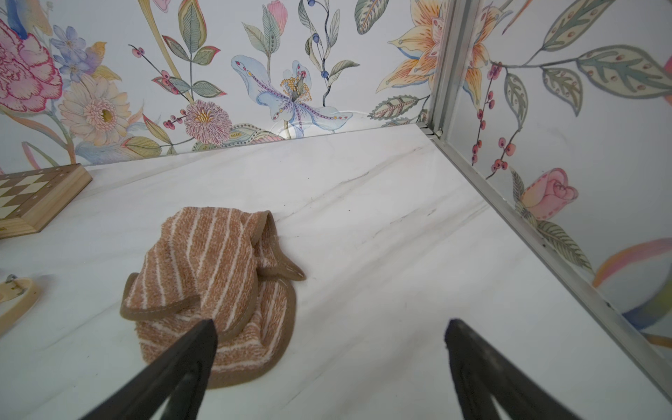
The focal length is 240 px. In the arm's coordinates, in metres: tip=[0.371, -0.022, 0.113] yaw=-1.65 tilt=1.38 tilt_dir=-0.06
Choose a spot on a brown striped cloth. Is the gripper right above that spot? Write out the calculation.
Brown striped cloth: at (218, 272)
Going straight down, the gripper lands at: (341, 409)
Offset right in the image ≈ -0.092 m
Offset up in the image ≈ 0.069 m
Image right, in the arm's axes = (cos(yaw), sin(yaw)) = (cos(-1.65), sin(-1.65)) = (-0.079, -0.997)
Image up, in the arm's axes = (-sin(yaw), cos(yaw)) = (0.997, -0.079)
Move = offset right × image right + offset up × image up = -0.092 × (-0.079, -0.997) + 0.069 × (0.997, -0.079) = (0.076, 0.086) m
Goal = tip + move = (0.371, -0.022) + (0.076, 0.086) = (0.447, 0.064) m
Distance to move = √(0.076² + 0.086²) = 0.115 m
Lined up (within 0.02 m)? 0.115 ≥ 0.02, so no
